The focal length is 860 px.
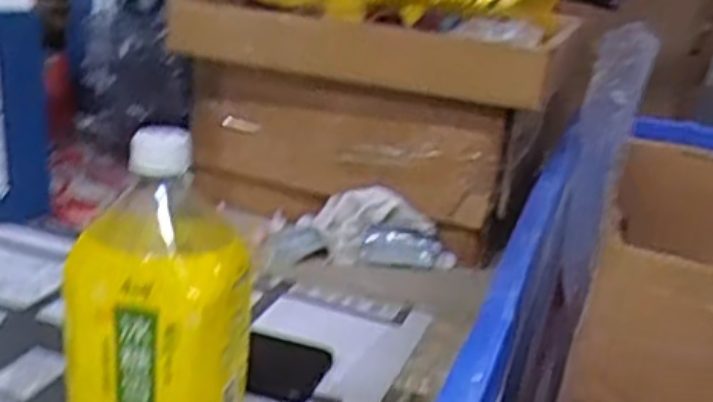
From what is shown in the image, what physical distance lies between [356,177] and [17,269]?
336mm

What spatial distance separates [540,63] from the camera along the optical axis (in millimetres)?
758

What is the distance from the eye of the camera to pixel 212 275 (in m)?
0.46

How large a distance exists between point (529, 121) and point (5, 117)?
0.50 m

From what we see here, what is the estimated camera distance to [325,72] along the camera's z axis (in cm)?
81.9

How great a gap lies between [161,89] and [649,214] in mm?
572

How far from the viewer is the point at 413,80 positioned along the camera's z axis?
79.7cm

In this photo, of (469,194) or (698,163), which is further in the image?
(469,194)

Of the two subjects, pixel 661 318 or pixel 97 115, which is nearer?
pixel 661 318

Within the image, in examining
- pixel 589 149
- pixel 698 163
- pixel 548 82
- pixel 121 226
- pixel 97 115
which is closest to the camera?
pixel 121 226

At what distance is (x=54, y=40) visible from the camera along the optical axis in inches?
45.12

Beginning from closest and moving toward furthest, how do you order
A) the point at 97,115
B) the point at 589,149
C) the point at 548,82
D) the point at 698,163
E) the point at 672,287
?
the point at 672,287 → the point at 698,163 → the point at 548,82 → the point at 589,149 → the point at 97,115

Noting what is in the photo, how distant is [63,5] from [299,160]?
1.568ft

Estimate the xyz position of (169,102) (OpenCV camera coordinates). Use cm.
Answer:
(-22.0, -11.6, 101.2)

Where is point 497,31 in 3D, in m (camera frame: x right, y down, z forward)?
(0.135, -0.162, 0.839)

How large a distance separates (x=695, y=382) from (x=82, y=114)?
2.837 ft

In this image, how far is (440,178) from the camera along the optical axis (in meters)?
0.84

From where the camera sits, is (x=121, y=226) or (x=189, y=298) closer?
(x=189, y=298)

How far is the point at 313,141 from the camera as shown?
0.88 meters

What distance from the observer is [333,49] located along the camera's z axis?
800 millimetres

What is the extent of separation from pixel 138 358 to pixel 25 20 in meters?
0.44

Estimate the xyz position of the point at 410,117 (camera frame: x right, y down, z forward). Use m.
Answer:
(0.051, -0.079, 0.826)

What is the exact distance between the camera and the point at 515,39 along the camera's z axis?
2.787ft
